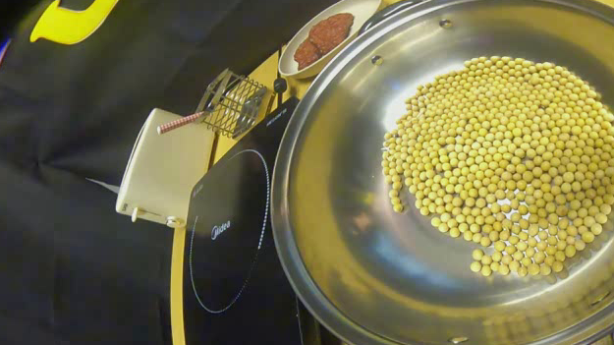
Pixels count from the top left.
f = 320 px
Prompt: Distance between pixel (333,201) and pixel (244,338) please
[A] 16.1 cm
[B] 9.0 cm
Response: [A] 16.1 cm

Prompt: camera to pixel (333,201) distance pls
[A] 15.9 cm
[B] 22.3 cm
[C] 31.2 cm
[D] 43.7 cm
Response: [B] 22.3 cm

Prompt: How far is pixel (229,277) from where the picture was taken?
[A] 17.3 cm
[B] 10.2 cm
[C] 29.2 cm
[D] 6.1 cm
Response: [C] 29.2 cm

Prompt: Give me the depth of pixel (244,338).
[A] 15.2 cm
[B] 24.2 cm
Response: [B] 24.2 cm

